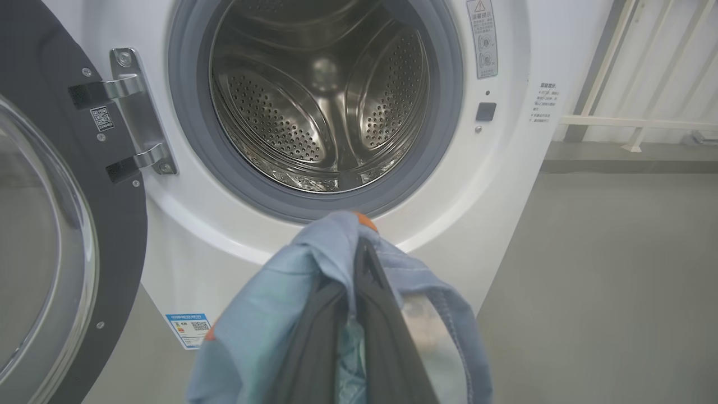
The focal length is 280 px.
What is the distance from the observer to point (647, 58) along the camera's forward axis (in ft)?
3.626

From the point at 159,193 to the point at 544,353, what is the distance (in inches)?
27.89

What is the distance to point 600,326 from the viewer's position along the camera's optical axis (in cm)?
56.8

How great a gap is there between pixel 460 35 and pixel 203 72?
275 millimetres

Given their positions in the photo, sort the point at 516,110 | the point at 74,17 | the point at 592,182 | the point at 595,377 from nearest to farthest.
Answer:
the point at 74,17 < the point at 516,110 < the point at 595,377 < the point at 592,182

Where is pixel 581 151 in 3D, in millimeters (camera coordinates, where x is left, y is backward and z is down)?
(-1084, -1302, -207)

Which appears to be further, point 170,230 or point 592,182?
point 592,182

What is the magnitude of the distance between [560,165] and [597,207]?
12.04 inches

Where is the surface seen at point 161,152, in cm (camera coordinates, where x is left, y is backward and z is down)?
(22.1, -30.6, -4.6)

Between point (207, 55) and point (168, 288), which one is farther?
point (168, 288)

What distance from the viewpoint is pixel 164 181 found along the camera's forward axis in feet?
1.090

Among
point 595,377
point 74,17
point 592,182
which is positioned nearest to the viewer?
point 74,17

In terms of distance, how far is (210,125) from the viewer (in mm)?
316

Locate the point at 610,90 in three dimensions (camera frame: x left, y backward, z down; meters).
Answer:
(-1.134, -1.190, -0.466)

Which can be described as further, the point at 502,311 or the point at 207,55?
the point at 502,311

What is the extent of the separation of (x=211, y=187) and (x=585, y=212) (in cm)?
115.4

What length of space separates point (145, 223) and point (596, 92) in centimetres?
165.6

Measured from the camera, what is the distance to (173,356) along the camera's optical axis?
0.513 meters

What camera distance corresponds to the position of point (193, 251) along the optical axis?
37.3 cm

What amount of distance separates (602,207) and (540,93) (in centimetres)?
95.8

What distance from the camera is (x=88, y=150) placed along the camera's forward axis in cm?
22.7

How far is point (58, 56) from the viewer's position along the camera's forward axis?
0.199 metres

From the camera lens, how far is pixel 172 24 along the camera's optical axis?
254 millimetres
